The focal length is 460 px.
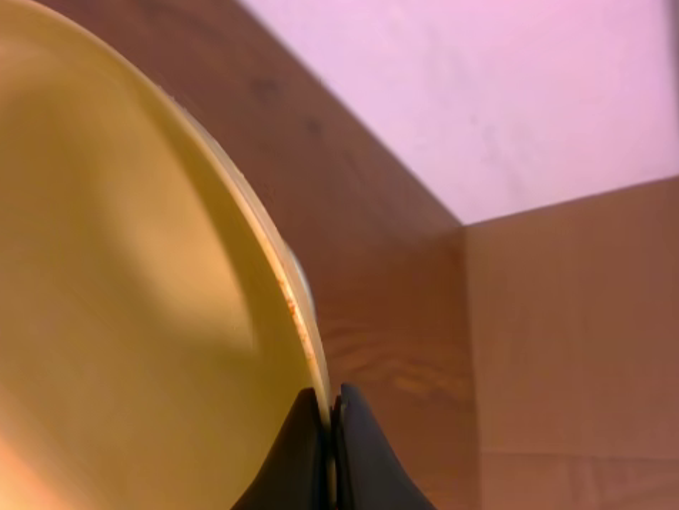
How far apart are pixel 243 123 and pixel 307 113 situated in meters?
0.13

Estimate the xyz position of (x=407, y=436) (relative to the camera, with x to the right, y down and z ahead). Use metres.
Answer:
(0.086, 0.231, 0.595)

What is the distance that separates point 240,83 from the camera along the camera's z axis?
47.8 centimetres

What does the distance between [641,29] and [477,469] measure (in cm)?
65.5

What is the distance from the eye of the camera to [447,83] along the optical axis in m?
0.64

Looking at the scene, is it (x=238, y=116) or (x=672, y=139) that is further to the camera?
(x=672, y=139)

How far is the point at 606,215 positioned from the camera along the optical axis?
86.9 centimetres

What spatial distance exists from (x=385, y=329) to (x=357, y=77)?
33.7 centimetres

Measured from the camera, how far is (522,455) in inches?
31.39

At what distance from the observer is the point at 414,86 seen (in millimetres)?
638

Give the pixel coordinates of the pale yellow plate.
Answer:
(52, 286)

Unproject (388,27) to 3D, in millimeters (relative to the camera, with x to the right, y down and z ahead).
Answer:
(58, -272, 555)

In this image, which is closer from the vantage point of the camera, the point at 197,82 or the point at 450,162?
the point at 197,82

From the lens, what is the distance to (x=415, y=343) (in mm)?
676

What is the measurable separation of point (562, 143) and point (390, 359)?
1.503ft

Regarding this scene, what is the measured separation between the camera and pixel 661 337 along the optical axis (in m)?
0.76

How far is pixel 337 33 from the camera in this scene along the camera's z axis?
1.834 ft

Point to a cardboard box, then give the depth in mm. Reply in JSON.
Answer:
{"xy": [606, 342], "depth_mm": 797}

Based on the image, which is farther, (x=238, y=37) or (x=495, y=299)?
(x=495, y=299)
